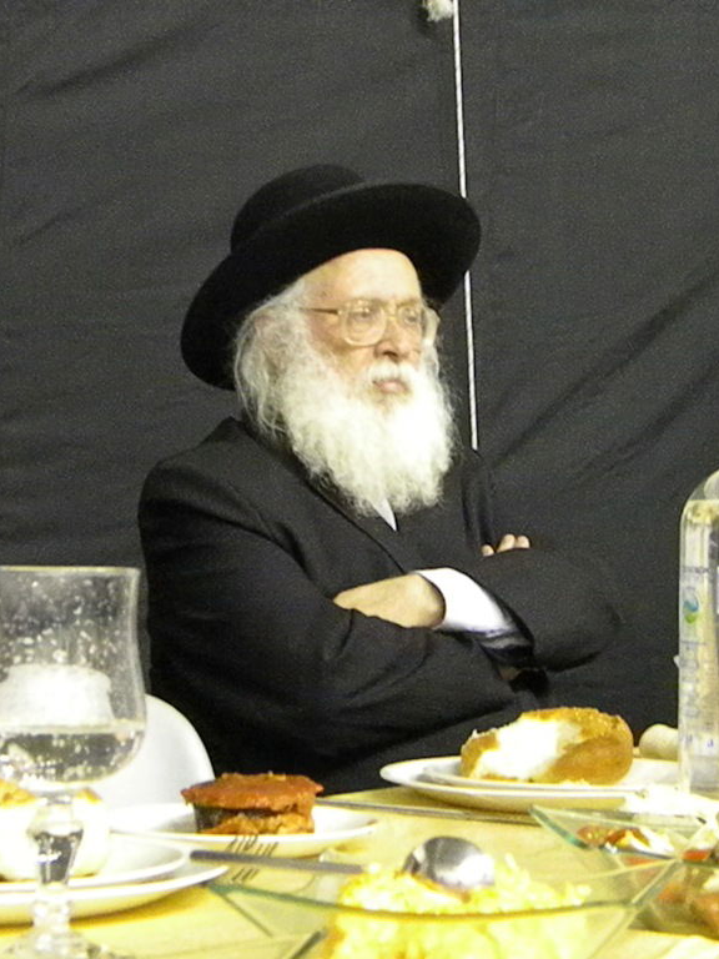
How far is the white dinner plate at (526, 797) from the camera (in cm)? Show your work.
Opposite edges: (382, 778), (676, 782)
Actual size ~ 21.0 cm
Size in pixels = sqrt((676 - 382)**2 + (782 - 778)**2) = 294 px
Focal length ~ 2070 px
Distance from the camera = focal length * actual size / size in pixels = 2070 * 21.0 / 294 = 147.9 cm
